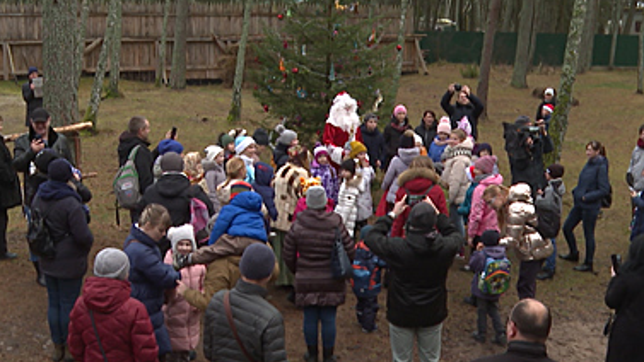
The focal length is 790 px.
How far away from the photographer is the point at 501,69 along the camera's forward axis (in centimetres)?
3708

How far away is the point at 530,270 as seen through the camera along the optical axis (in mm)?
8395

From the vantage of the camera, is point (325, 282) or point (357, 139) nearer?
point (325, 282)

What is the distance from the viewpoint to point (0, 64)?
26.0 meters

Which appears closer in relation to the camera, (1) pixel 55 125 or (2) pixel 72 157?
(2) pixel 72 157

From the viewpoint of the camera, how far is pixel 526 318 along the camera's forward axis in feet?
12.7

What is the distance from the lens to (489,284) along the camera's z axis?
7755 millimetres

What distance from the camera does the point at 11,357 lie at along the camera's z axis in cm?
695

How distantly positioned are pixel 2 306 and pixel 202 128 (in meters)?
11.5

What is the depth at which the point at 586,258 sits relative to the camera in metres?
10.6

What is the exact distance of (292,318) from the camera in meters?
8.44

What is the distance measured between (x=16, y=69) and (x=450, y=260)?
23.5 metres

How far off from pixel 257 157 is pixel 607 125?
57.3 feet

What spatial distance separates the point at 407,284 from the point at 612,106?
77.3ft

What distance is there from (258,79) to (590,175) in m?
6.01

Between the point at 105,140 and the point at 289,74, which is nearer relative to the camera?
the point at 289,74

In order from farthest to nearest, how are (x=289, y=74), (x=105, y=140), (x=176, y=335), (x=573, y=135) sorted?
(x=573, y=135) > (x=105, y=140) > (x=289, y=74) > (x=176, y=335)

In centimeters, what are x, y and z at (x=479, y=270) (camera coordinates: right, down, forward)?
(156, 89, 787)

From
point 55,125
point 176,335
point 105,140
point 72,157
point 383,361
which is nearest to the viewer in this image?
point 176,335

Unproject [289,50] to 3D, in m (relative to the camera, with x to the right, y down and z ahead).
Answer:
(-0.55, -2.21, 13.35)

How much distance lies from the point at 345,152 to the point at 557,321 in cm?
323

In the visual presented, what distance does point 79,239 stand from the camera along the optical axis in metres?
6.44

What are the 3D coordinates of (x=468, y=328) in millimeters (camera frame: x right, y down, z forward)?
(1589, 1597, 8609)
